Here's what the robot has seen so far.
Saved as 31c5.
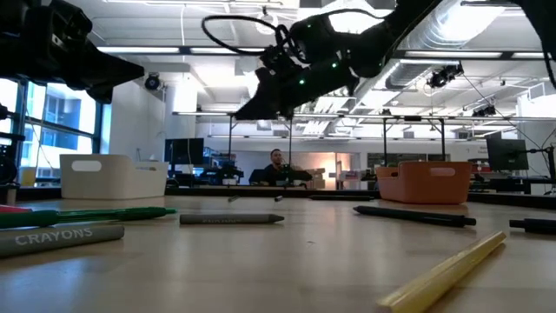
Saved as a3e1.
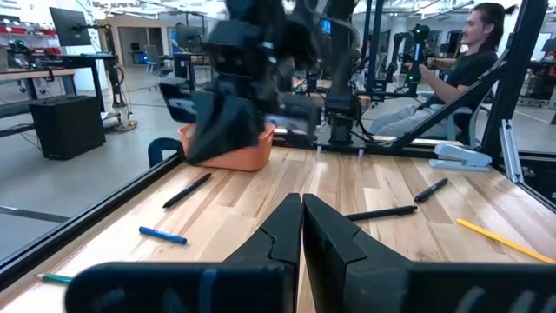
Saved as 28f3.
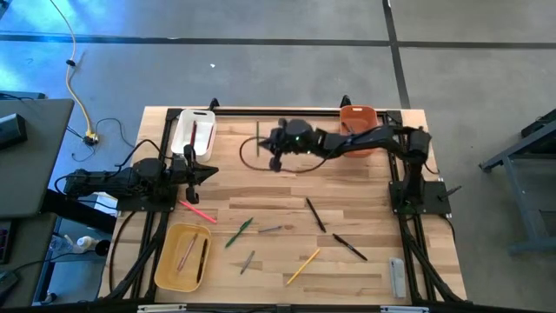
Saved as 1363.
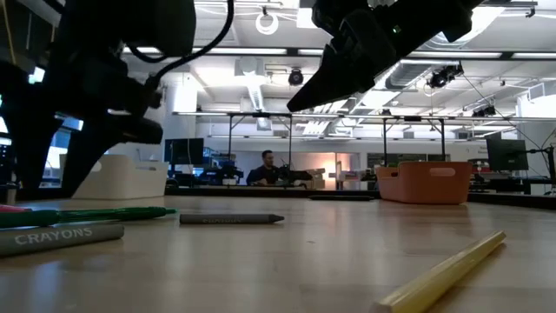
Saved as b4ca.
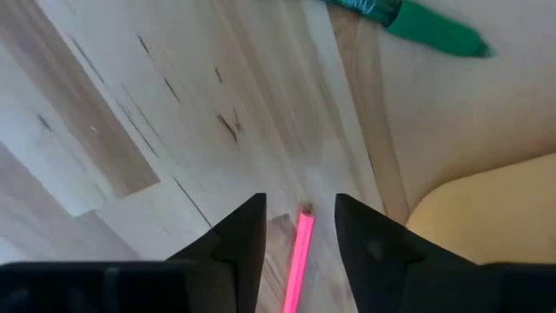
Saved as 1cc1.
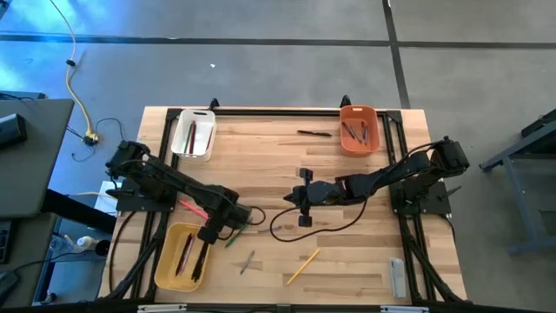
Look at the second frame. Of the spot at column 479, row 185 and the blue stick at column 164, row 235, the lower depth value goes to the blue stick at column 164, row 235.
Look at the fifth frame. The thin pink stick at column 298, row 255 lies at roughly 147 millimetres from the camera.
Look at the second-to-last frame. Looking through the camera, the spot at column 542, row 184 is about 116 millimetres away.
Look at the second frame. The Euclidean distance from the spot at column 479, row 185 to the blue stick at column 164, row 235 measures 600 millimetres.
